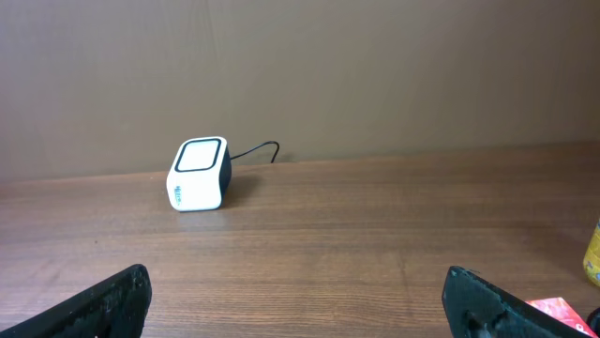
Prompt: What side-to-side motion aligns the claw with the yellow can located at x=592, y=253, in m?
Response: Should be 0.288 metres to the right.

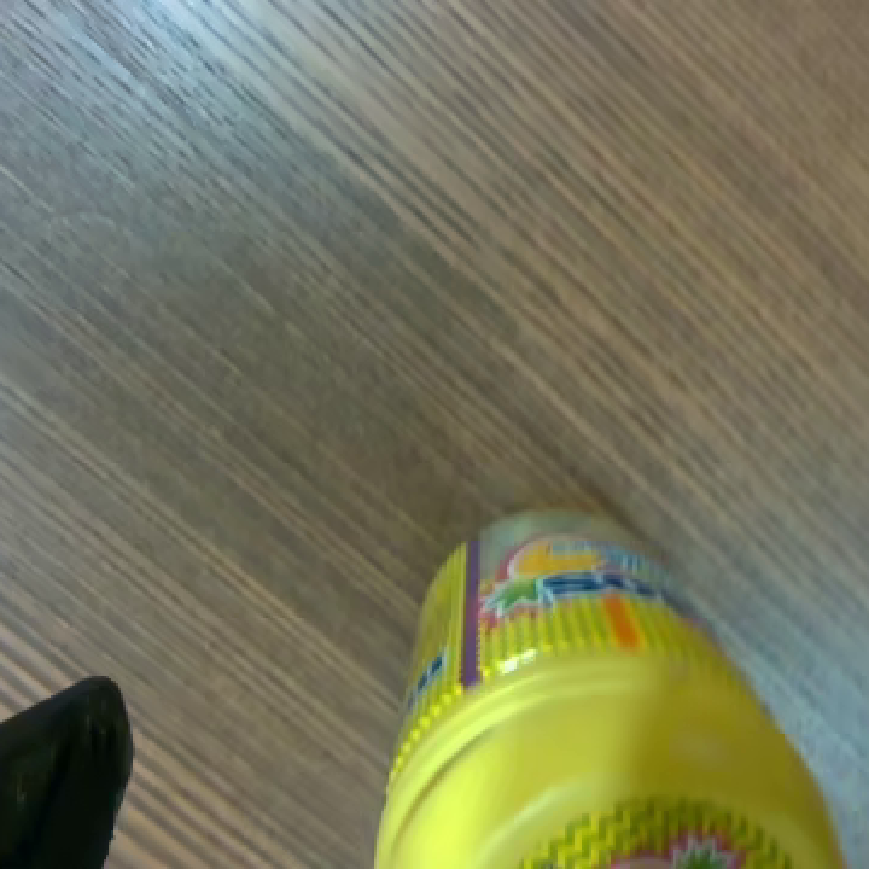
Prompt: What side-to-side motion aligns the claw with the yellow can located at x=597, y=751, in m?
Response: Should be 0.010 metres to the right.

